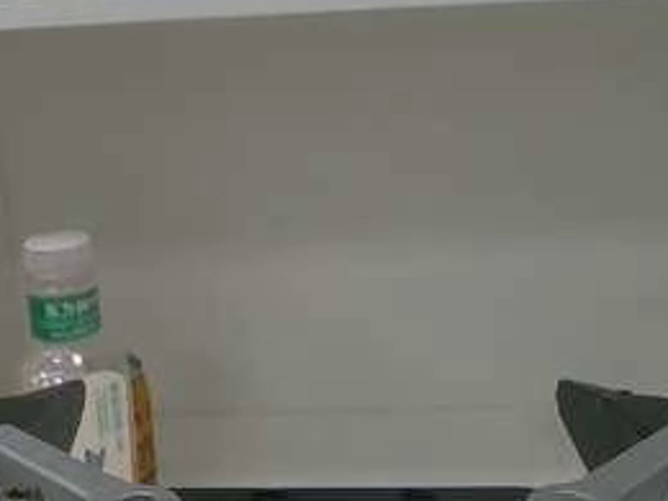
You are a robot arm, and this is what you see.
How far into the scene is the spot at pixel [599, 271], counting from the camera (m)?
0.792 m
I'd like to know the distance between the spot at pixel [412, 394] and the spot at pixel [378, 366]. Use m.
0.035 m
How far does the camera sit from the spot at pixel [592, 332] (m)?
0.805 m
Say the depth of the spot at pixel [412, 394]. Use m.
0.820 m
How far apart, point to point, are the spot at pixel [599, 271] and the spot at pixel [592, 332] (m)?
0.050 m
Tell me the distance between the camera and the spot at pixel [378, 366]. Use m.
0.814 m
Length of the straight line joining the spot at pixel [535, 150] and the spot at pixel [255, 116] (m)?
0.212 m
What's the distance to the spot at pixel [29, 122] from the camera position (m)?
0.763 m
